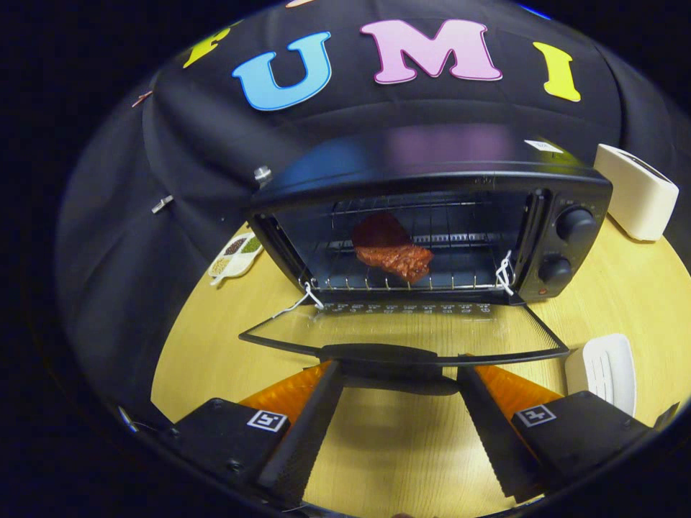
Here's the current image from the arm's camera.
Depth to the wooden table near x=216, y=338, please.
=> 381 millimetres
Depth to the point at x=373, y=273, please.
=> 323 millimetres
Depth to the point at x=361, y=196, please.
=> 178 millimetres
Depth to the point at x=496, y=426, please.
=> 54 millimetres
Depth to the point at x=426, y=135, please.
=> 237 millimetres
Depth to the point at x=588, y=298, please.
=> 182 millimetres
